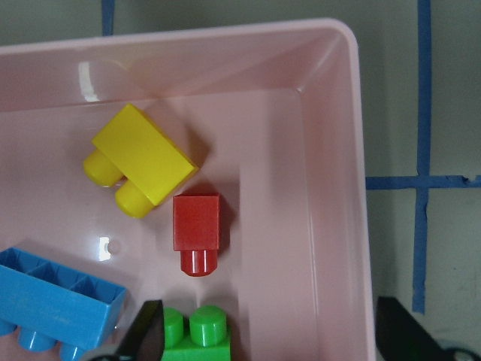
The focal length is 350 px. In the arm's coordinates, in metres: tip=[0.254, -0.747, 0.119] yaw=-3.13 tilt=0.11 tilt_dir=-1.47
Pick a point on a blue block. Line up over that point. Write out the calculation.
Blue block: at (57, 302)
Going straight down, the gripper lands at: (259, 258)
Offset right in the picture ≈ -0.141 m
Offset up in the picture ≈ -0.022 m
Picture right, in the arm's axes = (cos(yaw), sin(yaw)) = (cos(-3.13), sin(-3.13)) = (-1.000, -0.012)
Picture up, in the arm's axes = (-sin(yaw), cos(yaw)) = (0.012, -1.000)
Move = offset right × picture right + offset up × picture up = -0.141 × (-1.000, -0.012) + (-0.022) × (0.012, -1.000) = (0.141, 0.024) m
Goal = tip + move = (0.254, -0.747) + (0.141, 0.024) = (0.395, -0.723) m
Length of the move = √(0.141² + 0.024²) = 0.143 m
Lined up already (within 0.02 m)? 0.143 ≥ 0.02, so no
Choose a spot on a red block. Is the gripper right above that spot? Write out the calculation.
Red block: at (196, 210)
Going straight down, the gripper lands at: (259, 258)
Offset right in the picture ≈ -0.044 m
Offset up in the picture ≈ 0.040 m
Picture right, in the arm's axes = (cos(yaw), sin(yaw)) = (cos(-3.13), sin(-3.13)) = (-1.000, -0.012)
Picture up, in the arm's axes = (-sin(yaw), cos(yaw)) = (0.012, -1.000)
Move = offset right × picture right + offset up × picture up = -0.044 × (-1.000, -0.012) + 0.040 × (0.012, -1.000) = (0.044, -0.039) m
Goal = tip + move = (0.254, -0.747) + (0.044, -0.039) = (0.298, -0.786) m
Length of the move = √(0.044² + (-0.039)²) = 0.059 m
Lined up (within 0.02 m)? 0.059 ≥ 0.02, so no
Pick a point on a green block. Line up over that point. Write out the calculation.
Green block: at (201, 340)
Going straight down, the gripper lands at: (259, 258)
Offset right in the picture ≈ -0.044 m
Offset up in the picture ≈ -0.052 m
Picture right, in the arm's axes = (cos(yaw), sin(yaw)) = (cos(-3.13), sin(-3.13)) = (-1.000, -0.012)
Picture up, in the arm's axes = (-sin(yaw), cos(yaw)) = (0.012, -1.000)
Move = offset right × picture right + offset up × picture up = -0.044 × (-1.000, -0.012) + (-0.052) × (0.012, -1.000) = (0.043, 0.053) m
Goal = tip + move = (0.254, -0.747) + (0.043, 0.053) = (0.297, -0.694) m
Length of the move = √(0.043² + 0.053²) = 0.068 m
Lined up already (within 0.02 m)? 0.068 ≥ 0.02, so no
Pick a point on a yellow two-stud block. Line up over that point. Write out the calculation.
Yellow two-stud block: at (134, 150)
Going straight down, the gripper lands at: (259, 258)
Offset right in the picture ≈ -0.086 m
Offset up in the picture ≈ 0.082 m
Picture right, in the arm's axes = (cos(yaw), sin(yaw)) = (cos(-3.13), sin(-3.13)) = (-1.000, -0.012)
Picture up, in the arm's axes = (-sin(yaw), cos(yaw)) = (0.012, -1.000)
Move = offset right × picture right + offset up × picture up = -0.086 × (-1.000, -0.012) + 0.082 × (0.012, -1.000) = (0.087, -0.081) m
Goal = tip + move = (0.254, -0.747) + (0.087, -0.081) = (0.341, -0.828) m
Length of the move = √(0.087² + (-0.081)²) = 0.119 m
Lined up already (within 0.02 m)? 0.119 ≥ 0.02, so no
